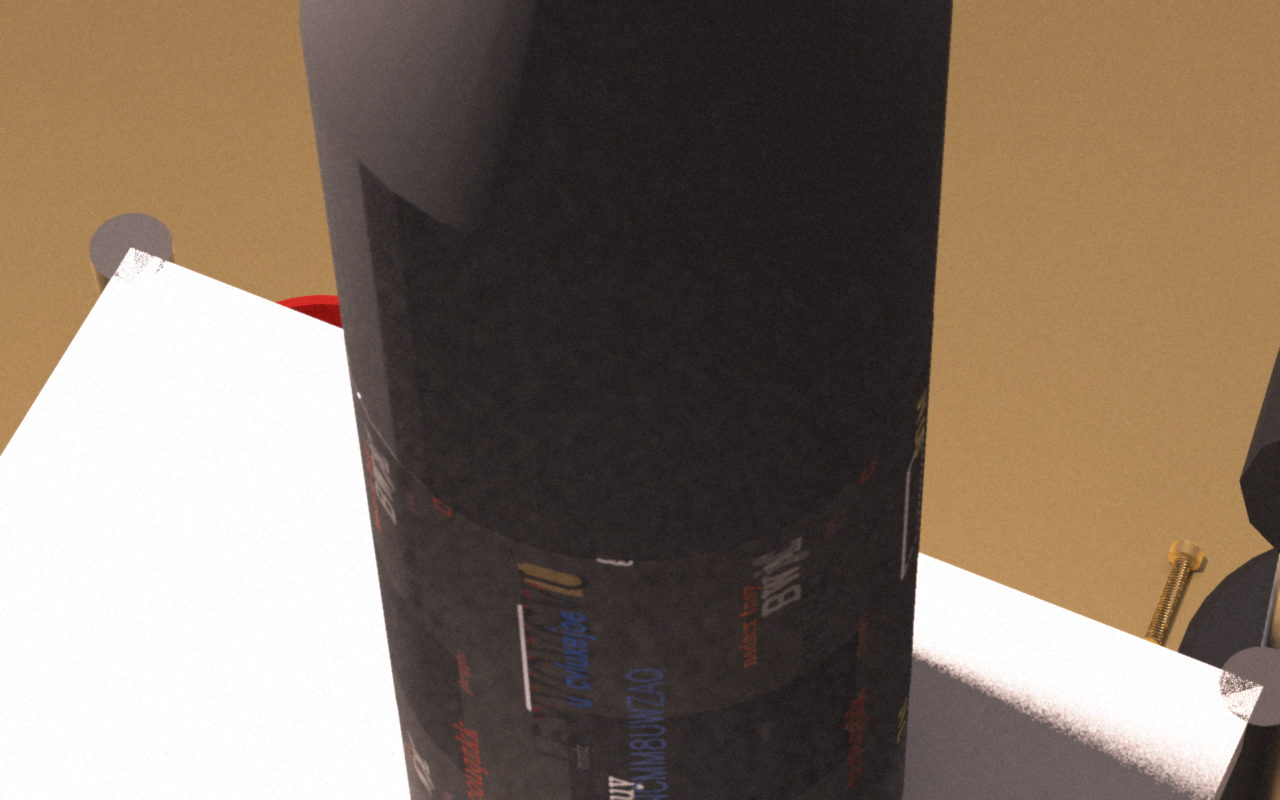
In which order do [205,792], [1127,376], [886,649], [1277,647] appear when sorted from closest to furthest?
1. [886,649]
2. [205,792]
3. [1277,647]
4. [1127,376]

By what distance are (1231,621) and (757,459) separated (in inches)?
24.65

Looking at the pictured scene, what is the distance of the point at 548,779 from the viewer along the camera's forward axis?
0.717 meters

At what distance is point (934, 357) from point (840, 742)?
608 mm

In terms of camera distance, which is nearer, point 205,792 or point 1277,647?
point 205,792

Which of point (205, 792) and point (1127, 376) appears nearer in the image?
point (205, 792)

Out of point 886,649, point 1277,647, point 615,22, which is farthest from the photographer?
point 1277,647

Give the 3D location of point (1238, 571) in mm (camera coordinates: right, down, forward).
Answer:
(166, 47, 1252)

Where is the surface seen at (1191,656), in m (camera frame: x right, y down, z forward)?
(0.151, 0.070, 1.236)

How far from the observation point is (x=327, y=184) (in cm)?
62.3

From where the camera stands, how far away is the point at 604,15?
1.862 feet

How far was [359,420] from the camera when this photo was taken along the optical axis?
0.676 metres

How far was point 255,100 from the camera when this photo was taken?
1383mm

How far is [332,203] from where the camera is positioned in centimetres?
62.4

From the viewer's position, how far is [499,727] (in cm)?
71.0

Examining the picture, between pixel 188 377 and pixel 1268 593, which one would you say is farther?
pixel 1268 593

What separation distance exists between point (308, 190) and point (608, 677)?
69.7cm

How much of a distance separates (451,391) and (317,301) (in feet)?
2.058

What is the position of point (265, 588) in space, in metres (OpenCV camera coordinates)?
(-0.069, 0.034, 0.828)

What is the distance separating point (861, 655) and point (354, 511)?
0.511 ft

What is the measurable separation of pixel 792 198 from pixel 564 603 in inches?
3.98

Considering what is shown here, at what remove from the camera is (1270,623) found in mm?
1197

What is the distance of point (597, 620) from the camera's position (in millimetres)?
668
